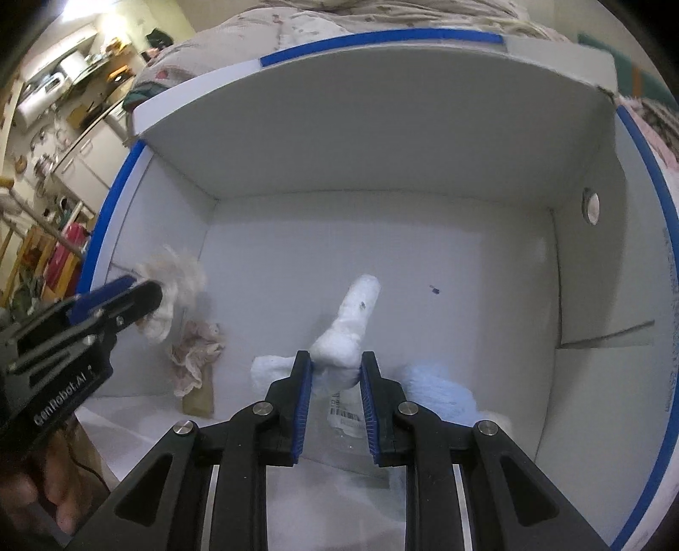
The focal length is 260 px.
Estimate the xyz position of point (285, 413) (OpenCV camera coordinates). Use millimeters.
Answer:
(-17, 38, 76)

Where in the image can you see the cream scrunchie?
(174, 285)

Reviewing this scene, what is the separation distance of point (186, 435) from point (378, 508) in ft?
0.395

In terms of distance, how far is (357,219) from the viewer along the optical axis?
0.646ft

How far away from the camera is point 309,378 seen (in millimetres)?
103

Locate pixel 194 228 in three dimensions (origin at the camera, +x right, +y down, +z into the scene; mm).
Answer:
(-145, -67, 230)

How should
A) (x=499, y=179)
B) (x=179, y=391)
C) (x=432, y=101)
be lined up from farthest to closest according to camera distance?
1. (x=179, y=391)
2. (x=499, y=179)
3. (x=432, y=101)

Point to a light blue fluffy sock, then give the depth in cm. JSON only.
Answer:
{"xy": [436, 389], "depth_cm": 11.1}

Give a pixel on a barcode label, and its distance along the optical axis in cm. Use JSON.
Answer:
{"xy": [346, 415], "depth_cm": 15.1}

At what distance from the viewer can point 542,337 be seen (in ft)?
0.443

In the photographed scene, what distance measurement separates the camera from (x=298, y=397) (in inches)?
3.29

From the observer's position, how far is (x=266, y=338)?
0.640 ft

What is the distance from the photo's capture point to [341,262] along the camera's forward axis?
0.192m

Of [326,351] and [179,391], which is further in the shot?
[179,391]

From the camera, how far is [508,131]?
0.103 meters

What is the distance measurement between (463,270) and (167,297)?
0.197 metres

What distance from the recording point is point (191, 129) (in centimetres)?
14.3

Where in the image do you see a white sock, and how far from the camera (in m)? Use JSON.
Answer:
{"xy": [352, 326], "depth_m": 0.116}

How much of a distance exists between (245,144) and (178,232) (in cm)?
11.0

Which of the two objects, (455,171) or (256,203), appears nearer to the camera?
(455,171)

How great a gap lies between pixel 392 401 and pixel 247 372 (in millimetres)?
144
